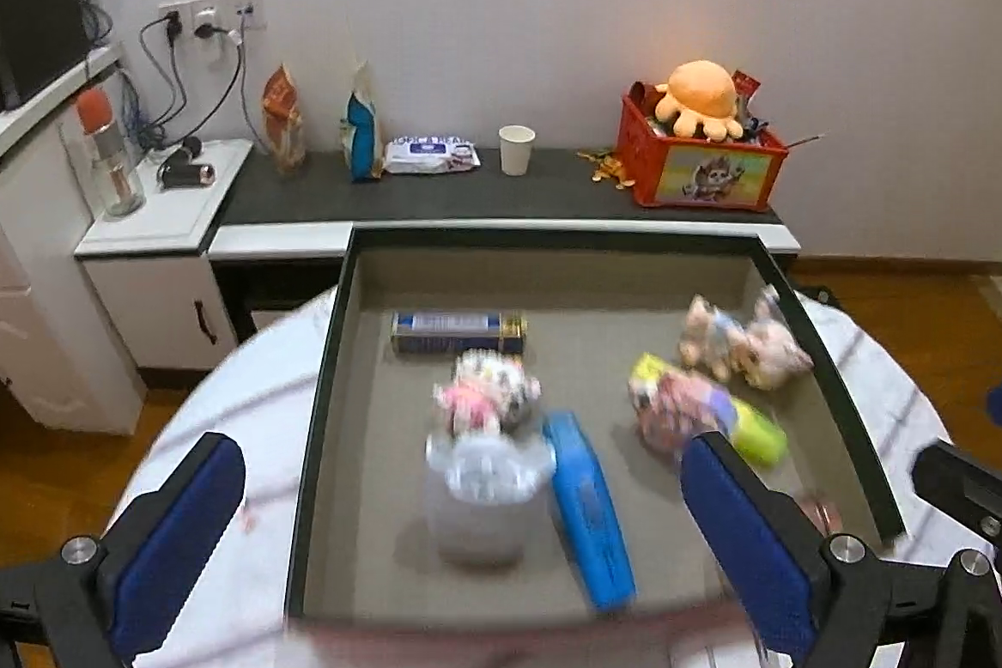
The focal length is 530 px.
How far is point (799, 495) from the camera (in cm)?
24.0
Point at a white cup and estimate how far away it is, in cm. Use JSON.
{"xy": [515, 139], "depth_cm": 104.6}
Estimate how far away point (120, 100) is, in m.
0.98
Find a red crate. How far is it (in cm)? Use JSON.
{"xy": [673, 170], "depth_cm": 96.8}
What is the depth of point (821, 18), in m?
0.94
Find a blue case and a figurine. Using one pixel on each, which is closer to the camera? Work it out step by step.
Blue case: at (582, 492), depth ≈ 23.6 cm
Figurine: at (492, 391), depth ≈ 26.3 cm
Compare the depths: 23.6 < 26.3
Closer to the camera: blue case
